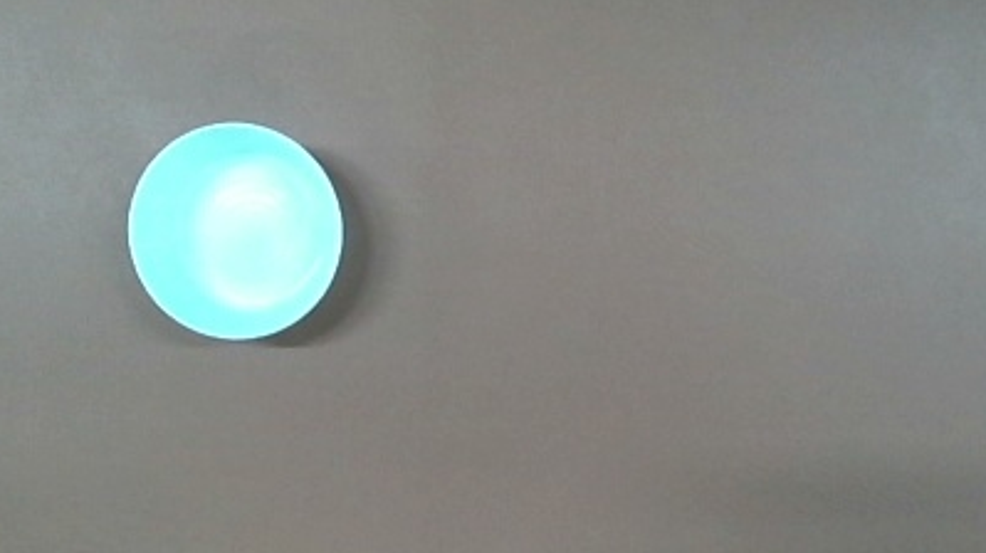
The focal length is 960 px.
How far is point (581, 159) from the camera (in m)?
0.561
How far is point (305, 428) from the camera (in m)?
0.578
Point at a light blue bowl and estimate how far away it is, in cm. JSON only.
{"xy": [235, 213], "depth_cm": 56.1}
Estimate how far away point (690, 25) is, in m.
0.552
